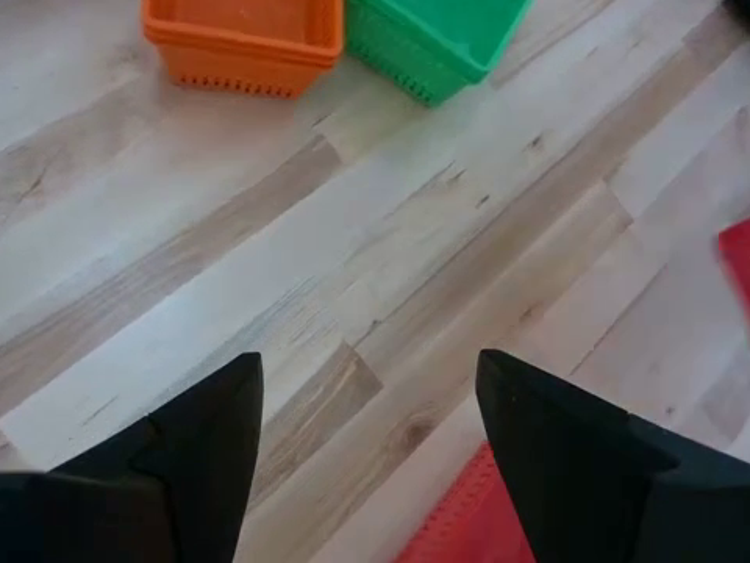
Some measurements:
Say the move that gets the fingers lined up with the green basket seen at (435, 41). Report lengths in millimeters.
right by 60 millimeters / up by 93 millimeters

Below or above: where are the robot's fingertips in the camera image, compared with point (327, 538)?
above

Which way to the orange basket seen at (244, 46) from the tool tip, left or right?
left

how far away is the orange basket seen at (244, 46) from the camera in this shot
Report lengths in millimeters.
284 millimeters

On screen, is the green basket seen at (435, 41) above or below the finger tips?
above

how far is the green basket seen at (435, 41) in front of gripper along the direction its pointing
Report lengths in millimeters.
260 millimeters

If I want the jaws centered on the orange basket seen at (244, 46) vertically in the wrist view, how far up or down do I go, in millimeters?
up by 86 millimeters

